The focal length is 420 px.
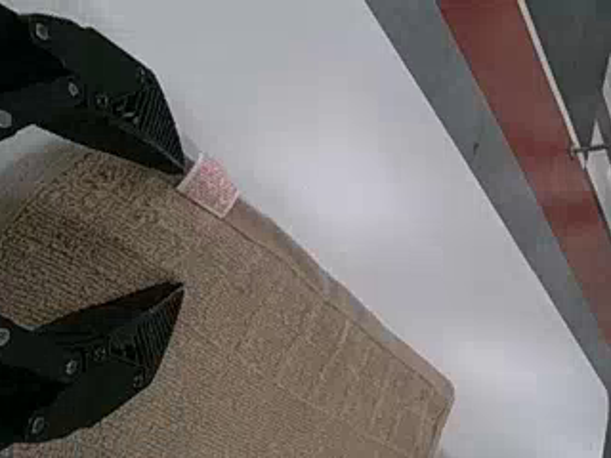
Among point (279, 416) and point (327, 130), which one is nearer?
point (279, 416)

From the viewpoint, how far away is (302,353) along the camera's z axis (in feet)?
0.814

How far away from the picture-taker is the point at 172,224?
0.200m

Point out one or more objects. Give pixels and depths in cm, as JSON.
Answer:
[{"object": "small tag", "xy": [210, 184], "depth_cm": 20.5}]

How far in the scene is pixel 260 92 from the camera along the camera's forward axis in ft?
0.777

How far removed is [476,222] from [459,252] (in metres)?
0.043

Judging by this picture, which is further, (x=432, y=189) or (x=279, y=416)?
(x=432, y=189)

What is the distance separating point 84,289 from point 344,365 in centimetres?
16.3

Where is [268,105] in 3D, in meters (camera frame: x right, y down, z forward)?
(-0.021, -0.071, 0.240)

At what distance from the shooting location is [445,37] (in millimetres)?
1937

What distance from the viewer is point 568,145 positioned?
295.5cm

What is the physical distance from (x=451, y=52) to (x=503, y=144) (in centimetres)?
65.2

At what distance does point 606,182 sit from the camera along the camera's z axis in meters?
3.515

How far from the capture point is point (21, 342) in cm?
10.8

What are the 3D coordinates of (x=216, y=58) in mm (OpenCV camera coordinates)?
(-47, -90, 220)

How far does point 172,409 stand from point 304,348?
8.1 centimetres

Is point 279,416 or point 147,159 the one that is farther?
point 279,416

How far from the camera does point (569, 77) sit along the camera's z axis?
117.50 inches
